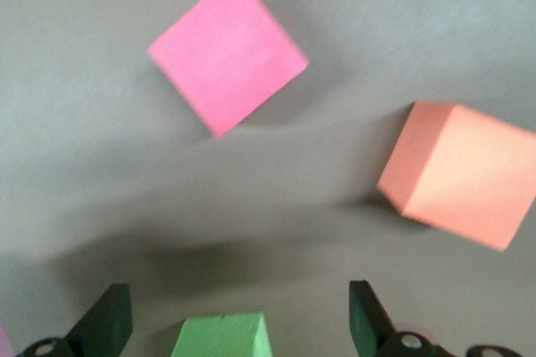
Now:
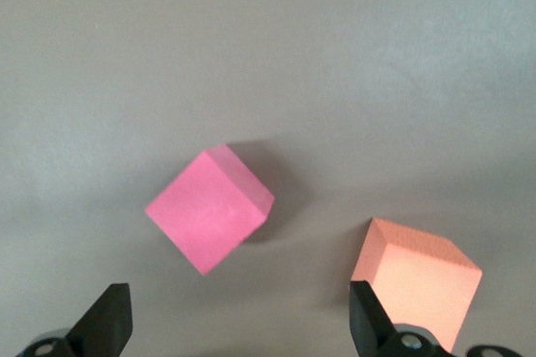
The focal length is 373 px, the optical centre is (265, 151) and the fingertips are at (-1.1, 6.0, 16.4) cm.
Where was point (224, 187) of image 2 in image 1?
[256, 22]
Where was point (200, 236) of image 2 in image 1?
[219, 86]
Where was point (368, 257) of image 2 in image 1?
[414, 138]
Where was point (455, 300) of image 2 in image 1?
[525, 180]
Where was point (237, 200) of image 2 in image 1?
[271, 41]
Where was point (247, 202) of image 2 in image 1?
[284, 43]
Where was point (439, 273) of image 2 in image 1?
[512, 144]
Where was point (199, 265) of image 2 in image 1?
[215, 123]
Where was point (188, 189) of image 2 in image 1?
[208, 22]
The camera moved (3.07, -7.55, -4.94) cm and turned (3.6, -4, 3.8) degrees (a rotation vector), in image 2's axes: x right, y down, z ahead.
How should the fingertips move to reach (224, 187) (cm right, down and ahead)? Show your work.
Match in image 1: (256, 22)
Lens distortion: small
With the camera's turn undone = (256, 22) rotated by (-3.6, 4, -3.8) degrees = (274, 48)
Parallax in y = 48 - 187 = -139 px
Pixels from centre = 48 - 151 = -103 px
Depth = (focal length * move down - pixels from centre * move ahead) / parallax = (373 * (-7.55) - (-103) * (-4.94)) / (-139) = (-2816.15 - 508.82) / (-139) = -3324.97 / (-139) = 23.9 cm
Right of the camera = (x - centre x) * depth / focal length = (224 - 265) * 23.9 / 373 = -2.6 cm
Down from the camera = (y - centre y) * depth / focal length = (187 - 151) * 23.9 / 373 = 2.3 cm
From the fingertips = (right, down, depth) - fingertips = (-2.6, 2.3, 23.9) - (-1.1, 6.0, 16.4) = (-1.5, -3.7, 7.5) cm
Between the fingers? no
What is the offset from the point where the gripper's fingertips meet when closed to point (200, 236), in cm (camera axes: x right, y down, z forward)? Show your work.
Match in image 1: (219, 86)
Lens distortion: small
With the camera's turn undone = (219, 86) rotated by (-3.6, 4, -3.8) degrees = (242, 113)
Parallax in y = 113 - 236 = -123 px
Pixels from centre = 113 - 151 = -38 px
Depth = (focal length * move down - pixels from centre * move ahead) / parallax = (373 * (-7.55) - (-38) * (-4.94)) / (-123) = (-2816.15 - 187.72) / (-123) = -3003.87 / (-123) = 24.4 cm
Right of the camera = (x - centre x) * depth / focal length = (200 - 265) * 24.4 / 373 = -4.3 cm
Down from the camera = (y - centre y) * depth / focal length = (236 - 151) * 24.4 / 373 = 5.6 cm
From the fingertips = (right, down, depth) - fingertips = (-4.3, 5.6, 24.4) - (-1.1, 6.0, 16.4) = (-3.2, -0.4, 8.0) cm
Between the fingers? no
